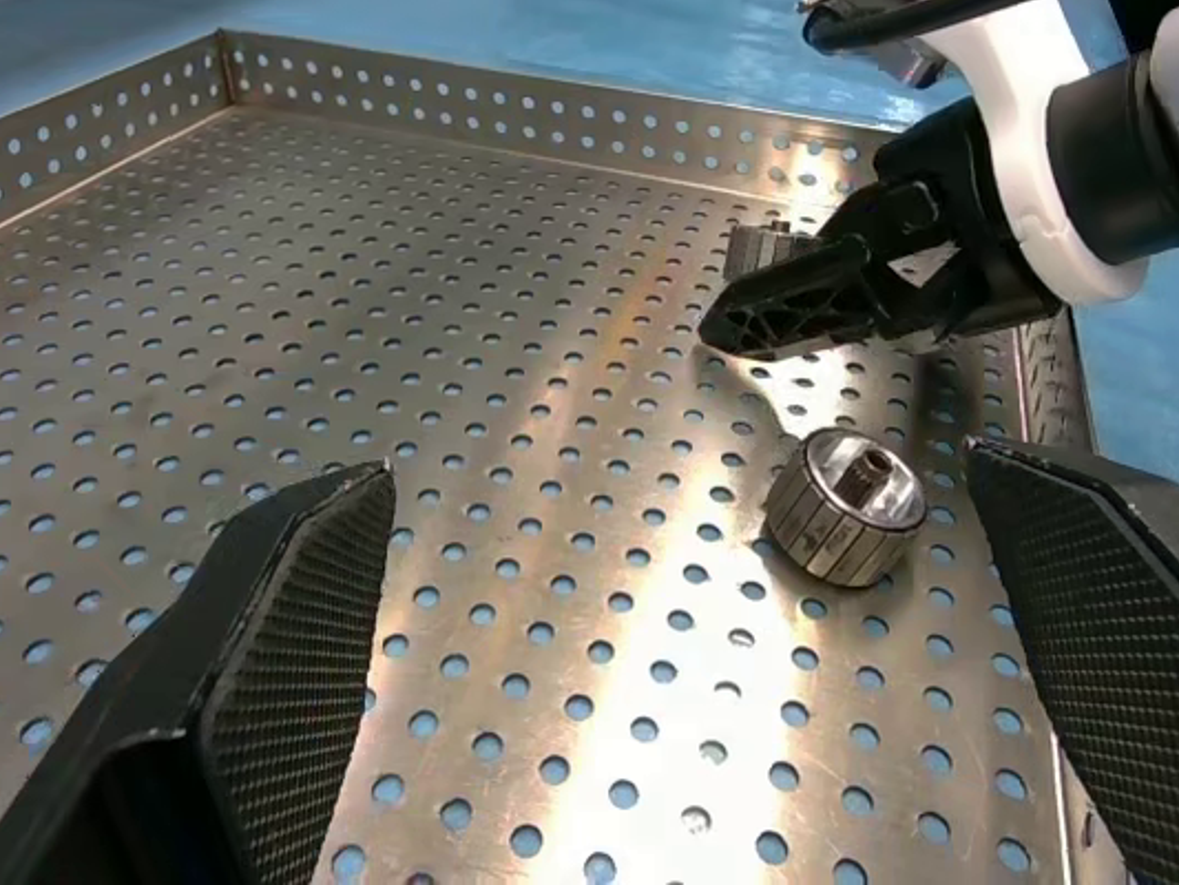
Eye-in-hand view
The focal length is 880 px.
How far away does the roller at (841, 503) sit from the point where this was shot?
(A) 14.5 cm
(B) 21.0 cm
(B)
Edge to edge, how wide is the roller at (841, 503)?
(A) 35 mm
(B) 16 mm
(A)
